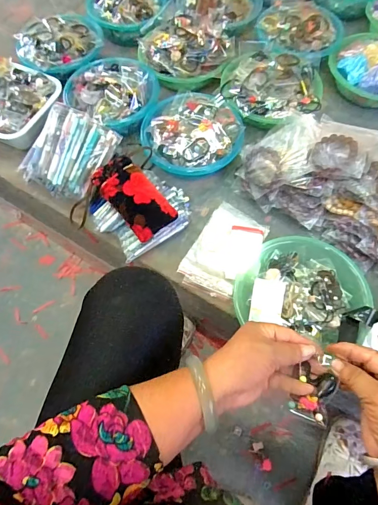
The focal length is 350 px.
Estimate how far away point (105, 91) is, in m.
0.795
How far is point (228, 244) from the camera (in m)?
0.715
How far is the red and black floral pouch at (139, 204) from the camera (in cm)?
69.7
